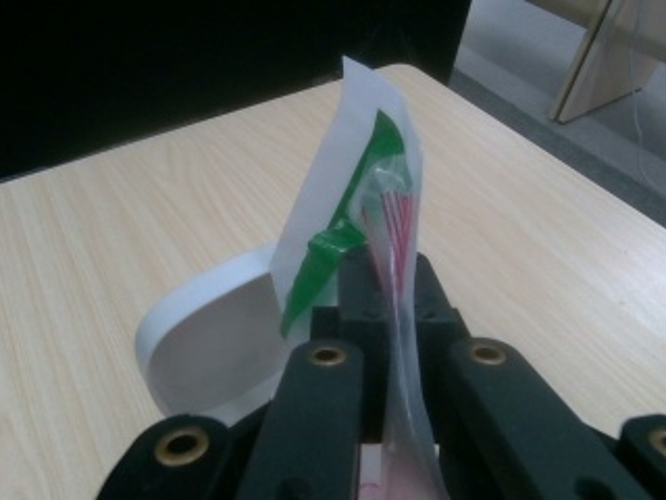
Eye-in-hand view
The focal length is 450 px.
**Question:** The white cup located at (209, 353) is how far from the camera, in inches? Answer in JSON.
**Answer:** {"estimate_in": 5.9}

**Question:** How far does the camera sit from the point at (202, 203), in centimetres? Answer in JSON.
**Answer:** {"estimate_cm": 41.6}

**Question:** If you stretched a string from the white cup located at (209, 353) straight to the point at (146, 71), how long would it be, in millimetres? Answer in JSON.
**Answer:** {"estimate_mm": 679}

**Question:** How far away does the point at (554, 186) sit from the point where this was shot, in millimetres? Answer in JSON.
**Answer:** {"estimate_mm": 454}

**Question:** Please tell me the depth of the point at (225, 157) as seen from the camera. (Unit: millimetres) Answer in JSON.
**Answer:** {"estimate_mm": 461}

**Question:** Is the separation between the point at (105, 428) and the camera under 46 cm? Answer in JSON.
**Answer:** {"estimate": true}

